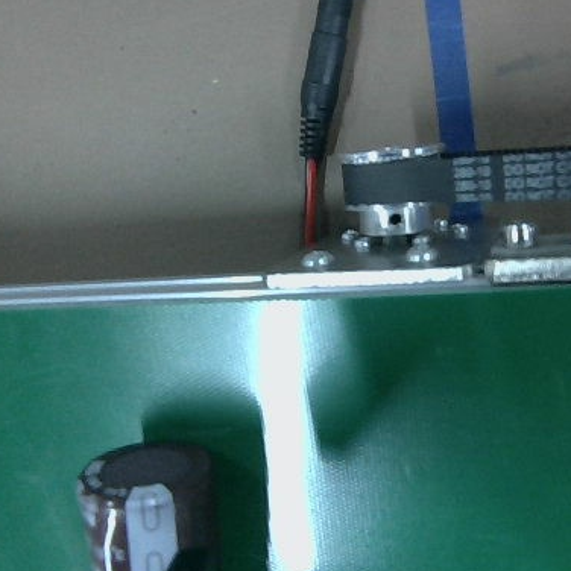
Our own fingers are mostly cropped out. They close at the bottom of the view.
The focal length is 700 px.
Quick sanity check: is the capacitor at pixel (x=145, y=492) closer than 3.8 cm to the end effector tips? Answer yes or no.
no
